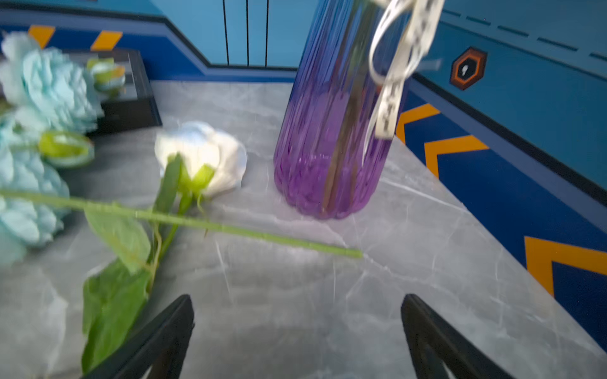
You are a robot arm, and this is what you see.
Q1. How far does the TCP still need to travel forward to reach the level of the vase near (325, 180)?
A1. 96 mm

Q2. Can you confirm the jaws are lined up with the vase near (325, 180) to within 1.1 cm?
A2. no

